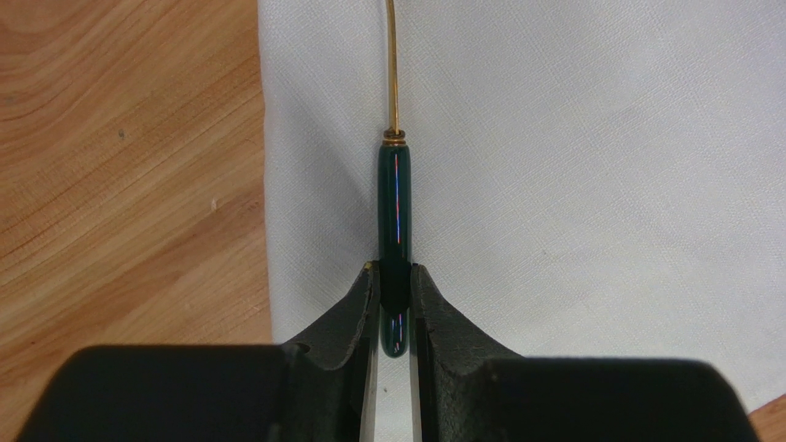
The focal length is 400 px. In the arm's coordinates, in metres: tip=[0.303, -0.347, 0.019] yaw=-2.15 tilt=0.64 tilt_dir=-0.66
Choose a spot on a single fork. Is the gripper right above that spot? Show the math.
Single fork: at (394, 207)
Spot straight below the gripper: (395, 268)
Offset right in the picture ≈ -0.001 m
Offset up in the picture ≈ 0.028 m
Picture right, in the arm's axes = (cos(yaw), sin(yaw)) = (cos(-2.15), sin(-2.15)) = (-0.547, -0.837)
Picture up, in the arm's axes = (-sin(yaw), cos(yaw)) = (0.837, -0.547)
Move = offset right · picture right + offset up · picture up = -0.001 · (-0.547, -0.837) + 0.028 · (0.837, -0.547) = (0.024, -0.014) m
Target = tip + move = (0.303, -0.347) + (0.024, -0.014) = (0.327, -0.361) m
Length of the move = √(0.024² + (-0.014)²) = 0.028 m
Lined up (within 0.02 m)? 0.028 ≥ 0.02, so no
